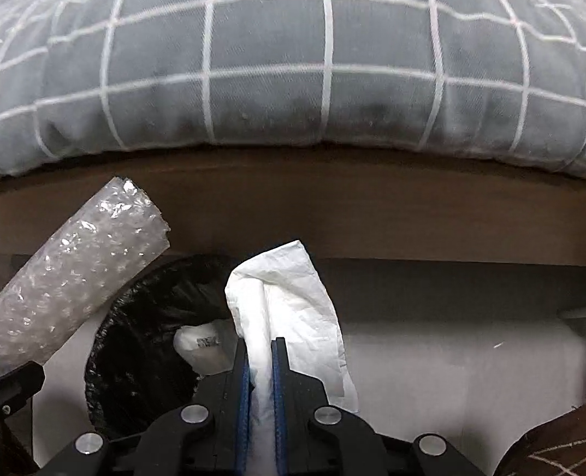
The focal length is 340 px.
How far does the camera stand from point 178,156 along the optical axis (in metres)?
0.202

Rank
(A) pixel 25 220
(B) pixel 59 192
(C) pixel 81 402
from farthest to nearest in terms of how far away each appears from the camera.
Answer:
(C) pixel 81 402 > (A) pixel 25 220 > (B) pixel 59 192

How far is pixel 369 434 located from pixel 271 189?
0.588ft

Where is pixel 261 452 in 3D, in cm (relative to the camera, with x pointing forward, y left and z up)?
(9.0, 0.9, -6.7)

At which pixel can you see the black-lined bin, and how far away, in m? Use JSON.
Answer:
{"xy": [130, 353], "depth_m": 0.355}

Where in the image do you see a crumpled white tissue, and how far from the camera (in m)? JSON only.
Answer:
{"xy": [288, 293], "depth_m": 0.130}

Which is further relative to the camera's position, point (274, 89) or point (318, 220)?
point (318, 220)

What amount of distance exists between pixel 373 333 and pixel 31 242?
545mm

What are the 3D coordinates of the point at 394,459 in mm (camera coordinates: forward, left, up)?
(63, -25, -50)

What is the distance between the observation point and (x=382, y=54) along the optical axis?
12.1 centimetres

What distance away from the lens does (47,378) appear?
545mm

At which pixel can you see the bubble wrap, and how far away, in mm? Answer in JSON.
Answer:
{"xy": [64, 293], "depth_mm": 122}

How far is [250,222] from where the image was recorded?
0.276 meters

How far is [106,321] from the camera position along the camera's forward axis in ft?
1.075

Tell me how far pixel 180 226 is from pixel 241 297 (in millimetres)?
186

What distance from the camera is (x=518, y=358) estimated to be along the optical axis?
51.6 cm

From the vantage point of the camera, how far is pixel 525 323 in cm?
53.9

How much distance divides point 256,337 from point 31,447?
831 mm

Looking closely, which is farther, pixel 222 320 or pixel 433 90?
pixel 222 320

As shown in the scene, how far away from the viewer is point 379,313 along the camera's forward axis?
1.862 feet
